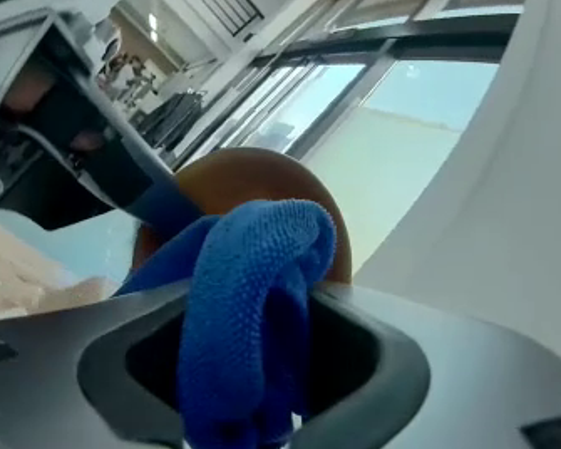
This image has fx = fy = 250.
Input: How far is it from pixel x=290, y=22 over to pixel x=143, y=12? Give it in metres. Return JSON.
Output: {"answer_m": 3.26}
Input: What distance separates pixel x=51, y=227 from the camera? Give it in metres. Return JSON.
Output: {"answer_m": 0.13}
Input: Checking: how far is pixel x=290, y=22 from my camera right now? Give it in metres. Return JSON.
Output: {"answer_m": 3.25}
